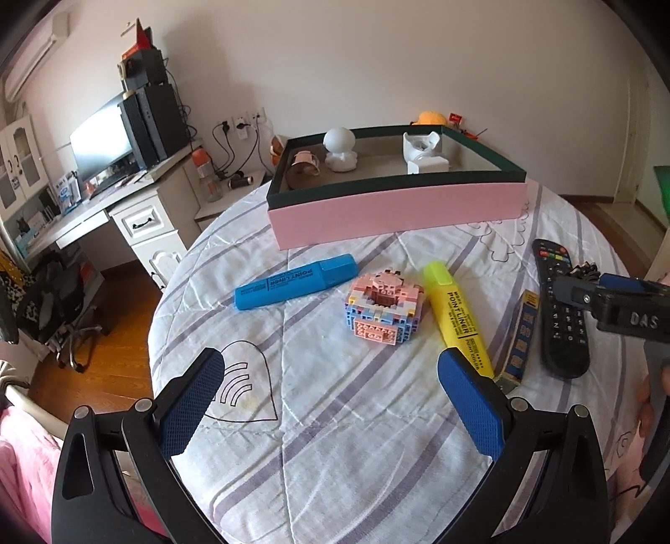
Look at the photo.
(1) Would the left-right distance between the blue highlighter at (293,283) and the yellow highlighter at (454,314) start shrinking if the blue highlighter at (293,283) rolled toward the left of the picture?
Solution: no
(2) After an up-down flip of the picture, where would the yellow highlighter at (454,314) sit relative to the blue highlighter at (293,283): left or right?
Solution: right
(3) Which side edge of the image is the small blue-and-yellow box at (521,335) not close to, right or left?
Solution: left
